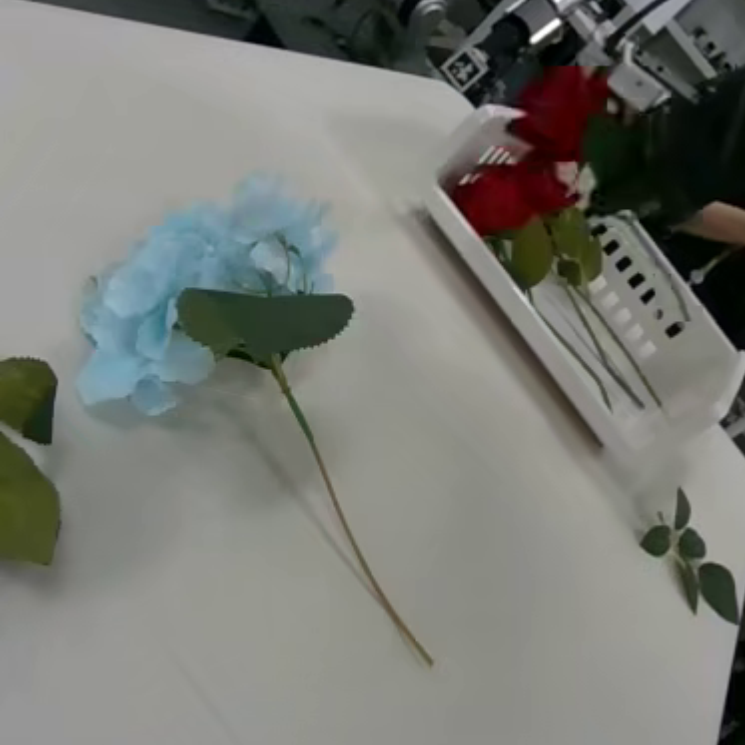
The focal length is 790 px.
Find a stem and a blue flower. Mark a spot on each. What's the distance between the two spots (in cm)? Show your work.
Stem: pixel (394, 614), depth ≈ 44.5 cm
Blue flower: pixel (130, 320), depth ≈ 38.1 cm
Offset across the image ≈ 20.3 cm
Depth offset = 44.5 - 38.1 = 6.4 cm
Total distance = sqrt(offset across the image^2 + depth offset^2) = sqrt(20.3^2 + 6.4^2) = 21.3 cm
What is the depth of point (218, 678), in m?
0.34
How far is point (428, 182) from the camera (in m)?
0.76
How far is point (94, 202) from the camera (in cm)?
46.1
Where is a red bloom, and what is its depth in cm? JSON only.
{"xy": [558, 112], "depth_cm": 62.1}
